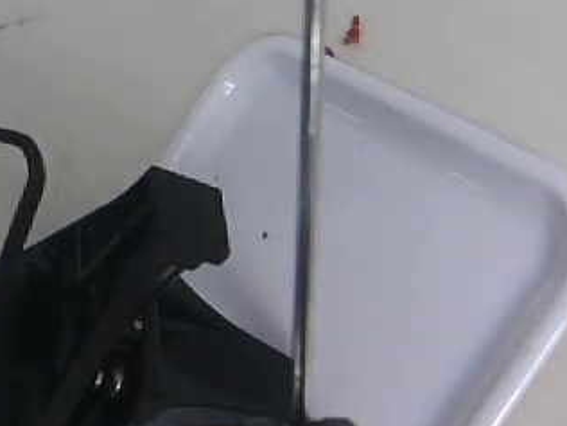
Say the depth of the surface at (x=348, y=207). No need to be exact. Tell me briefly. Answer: The camera is 31 centimetres from the surface at (x=348, y=207).
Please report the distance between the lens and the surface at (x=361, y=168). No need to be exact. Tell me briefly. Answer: The surface at (x=361, y=168) sits about 31 centimetres away.
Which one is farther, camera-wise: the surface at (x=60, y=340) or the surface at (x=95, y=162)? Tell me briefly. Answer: The surface at (x=95, y=162), by depth.
